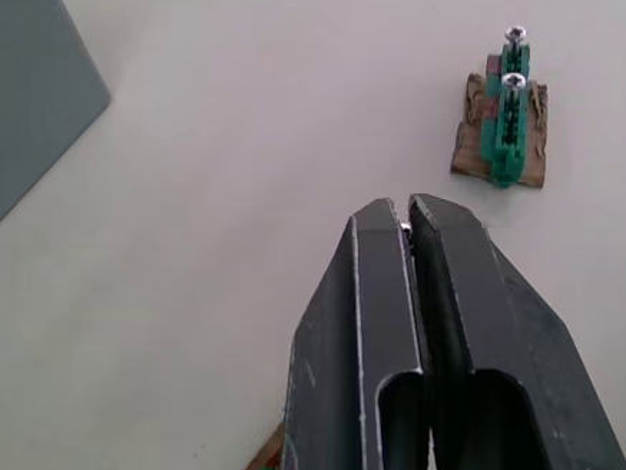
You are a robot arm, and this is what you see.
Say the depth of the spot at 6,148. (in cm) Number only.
16.7
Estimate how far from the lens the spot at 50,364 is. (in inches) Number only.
6.0
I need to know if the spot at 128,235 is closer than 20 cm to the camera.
Yes.
